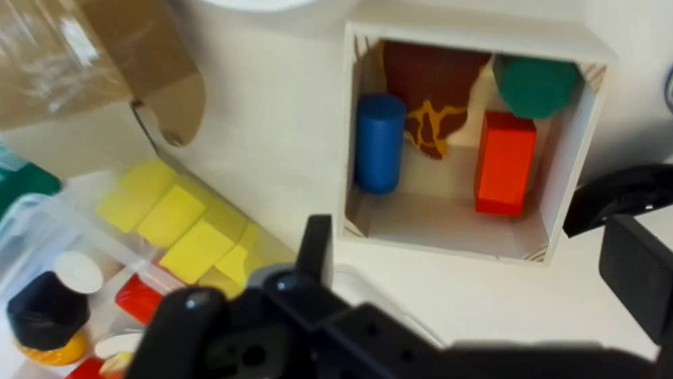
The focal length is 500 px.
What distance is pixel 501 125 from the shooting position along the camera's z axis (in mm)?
288

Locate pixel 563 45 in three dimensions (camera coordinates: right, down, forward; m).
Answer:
(0.113, -0.072, 0.240)

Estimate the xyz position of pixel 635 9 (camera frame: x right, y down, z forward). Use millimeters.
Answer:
(167, -101, 265)

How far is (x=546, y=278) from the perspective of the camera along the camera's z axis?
370mm

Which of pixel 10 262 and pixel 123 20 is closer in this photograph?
pixel 123 20

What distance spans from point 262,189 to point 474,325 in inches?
8.09

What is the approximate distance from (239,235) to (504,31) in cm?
22.5

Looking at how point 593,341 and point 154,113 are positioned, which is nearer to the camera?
point 154,113

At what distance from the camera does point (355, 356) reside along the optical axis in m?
0.086

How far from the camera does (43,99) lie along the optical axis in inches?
11.58

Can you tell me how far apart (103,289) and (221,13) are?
250 millimetres

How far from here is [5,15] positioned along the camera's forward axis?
26.5cm

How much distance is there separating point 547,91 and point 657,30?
0.259 ft

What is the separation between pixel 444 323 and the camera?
41.0 centimetres

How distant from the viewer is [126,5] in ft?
0.860

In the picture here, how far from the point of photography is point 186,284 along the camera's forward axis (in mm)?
375

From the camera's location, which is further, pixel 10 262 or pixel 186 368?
pixel 10 262
